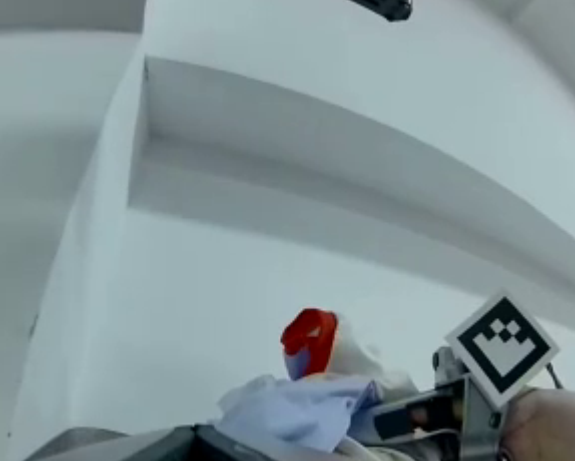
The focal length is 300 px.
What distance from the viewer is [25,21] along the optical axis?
0.263 metres

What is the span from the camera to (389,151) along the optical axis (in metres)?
0.507

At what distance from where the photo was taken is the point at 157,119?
44.0cm

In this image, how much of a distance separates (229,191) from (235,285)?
155 millimetres

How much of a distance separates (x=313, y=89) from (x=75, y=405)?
0.523 metres

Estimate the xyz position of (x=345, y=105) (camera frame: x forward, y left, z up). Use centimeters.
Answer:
(43.3, -8.5, 17.3)

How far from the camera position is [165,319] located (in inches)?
14.40

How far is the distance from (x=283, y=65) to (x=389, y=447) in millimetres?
458

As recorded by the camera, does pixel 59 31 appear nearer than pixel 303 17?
Yes

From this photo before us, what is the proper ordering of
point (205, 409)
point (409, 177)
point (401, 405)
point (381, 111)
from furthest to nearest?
1. point (409, 177)
2. point (381, 111)
3. point (205, 409)
4. point (401, 405)

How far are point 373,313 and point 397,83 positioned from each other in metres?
0.385

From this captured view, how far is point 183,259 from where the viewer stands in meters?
0.409

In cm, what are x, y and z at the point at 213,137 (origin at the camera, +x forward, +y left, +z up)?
(48.3, 11.4, 15.5)

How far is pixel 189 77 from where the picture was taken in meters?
0.378

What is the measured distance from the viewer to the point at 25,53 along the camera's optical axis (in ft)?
0.820

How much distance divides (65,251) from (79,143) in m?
0.104

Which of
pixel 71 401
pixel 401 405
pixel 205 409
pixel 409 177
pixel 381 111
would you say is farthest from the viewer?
pixel 409 177

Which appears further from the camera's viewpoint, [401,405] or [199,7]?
[199,7]

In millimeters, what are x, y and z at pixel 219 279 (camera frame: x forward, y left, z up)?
(419, 94, -69)

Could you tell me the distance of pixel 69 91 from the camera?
9.74 inches

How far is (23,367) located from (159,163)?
1.237 ft

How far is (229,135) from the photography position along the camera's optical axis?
48.1 cm

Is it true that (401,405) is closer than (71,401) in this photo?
Yes
